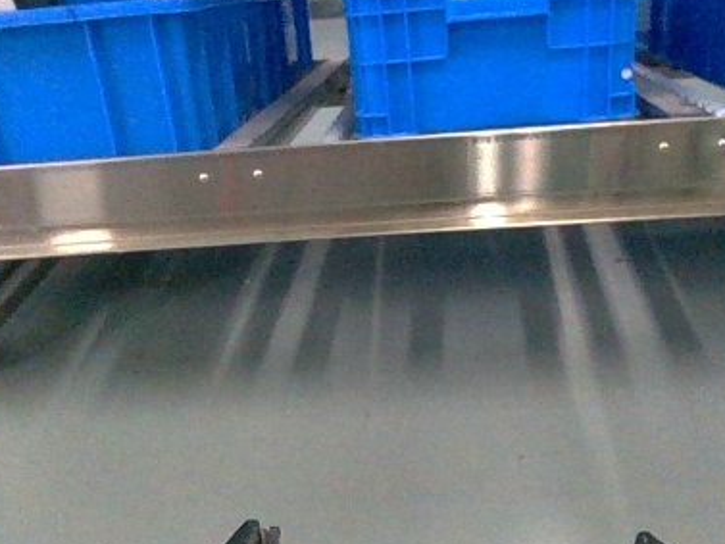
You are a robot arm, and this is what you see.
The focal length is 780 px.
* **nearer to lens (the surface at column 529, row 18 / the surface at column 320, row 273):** the surface at column 529, row 18
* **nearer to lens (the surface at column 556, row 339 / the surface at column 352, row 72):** the surface at column 352, row 72
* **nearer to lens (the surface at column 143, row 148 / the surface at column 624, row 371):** the surface at column 143, row 148
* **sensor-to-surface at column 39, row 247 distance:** 34.7 in
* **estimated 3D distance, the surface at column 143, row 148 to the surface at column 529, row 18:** 16.9 in
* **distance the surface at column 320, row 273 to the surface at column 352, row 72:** 22.7 in
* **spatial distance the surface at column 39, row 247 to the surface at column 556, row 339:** 27.1 in
